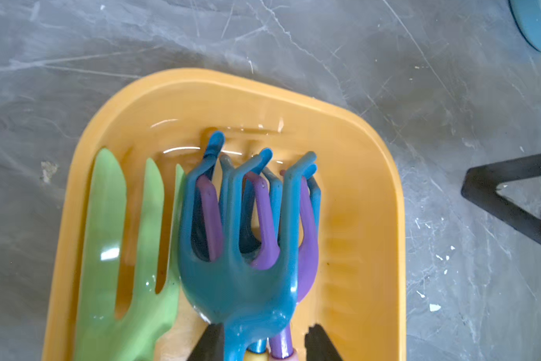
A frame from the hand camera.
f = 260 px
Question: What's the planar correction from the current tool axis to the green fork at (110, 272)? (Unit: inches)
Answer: left 2.3 inches and up 0.6 inches

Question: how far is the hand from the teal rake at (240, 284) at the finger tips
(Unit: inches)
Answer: around 1.2 inches

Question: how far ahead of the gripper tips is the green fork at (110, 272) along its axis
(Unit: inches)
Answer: around 0.6 inches

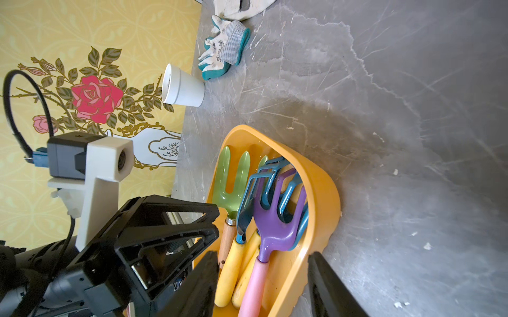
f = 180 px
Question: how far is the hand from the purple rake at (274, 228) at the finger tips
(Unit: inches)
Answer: around 4.3 inches

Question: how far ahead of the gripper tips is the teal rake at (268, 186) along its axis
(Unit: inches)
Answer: around 4.7 inches

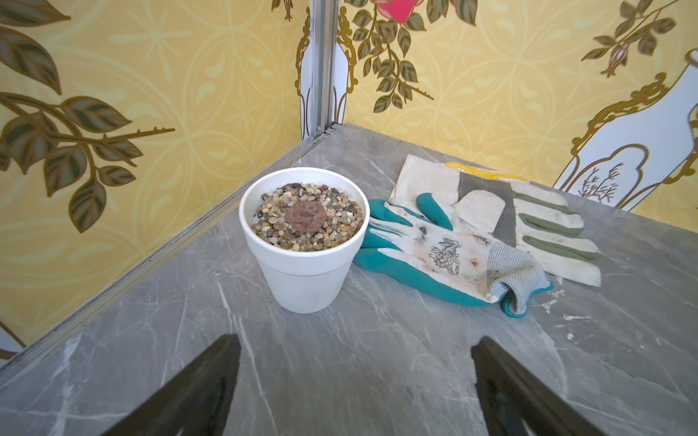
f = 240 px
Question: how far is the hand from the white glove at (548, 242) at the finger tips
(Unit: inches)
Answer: around 12.4 inches

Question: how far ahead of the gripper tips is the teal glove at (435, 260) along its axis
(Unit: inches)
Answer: around 5.6 inches

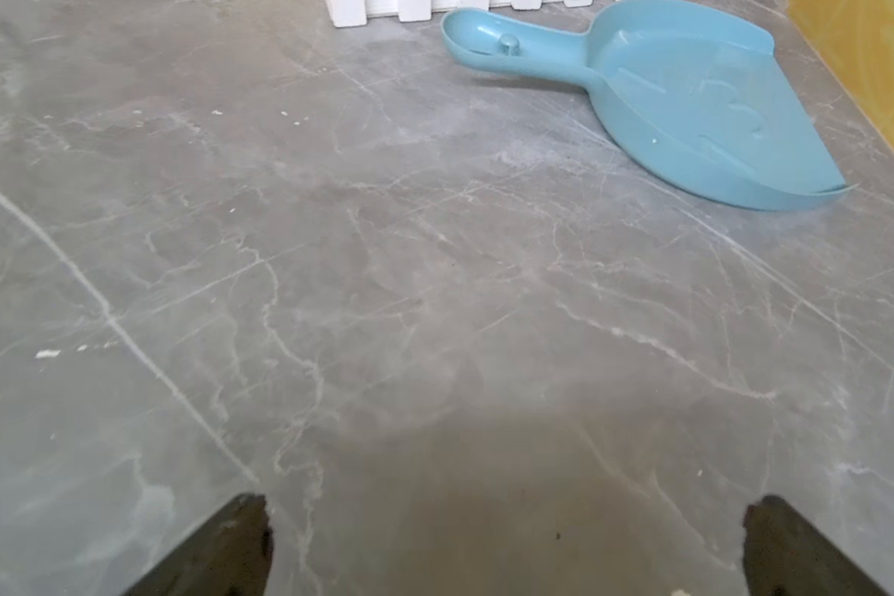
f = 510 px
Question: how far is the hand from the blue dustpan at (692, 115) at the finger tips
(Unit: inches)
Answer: around 9.1 inches

